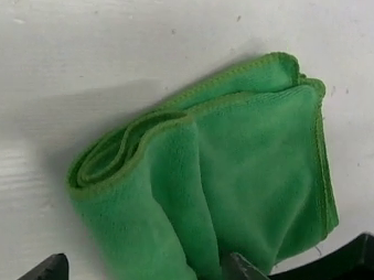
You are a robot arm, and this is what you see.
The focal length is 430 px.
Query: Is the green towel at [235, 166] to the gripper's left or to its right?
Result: right
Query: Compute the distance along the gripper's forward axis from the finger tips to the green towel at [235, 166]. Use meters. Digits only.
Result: 0.110
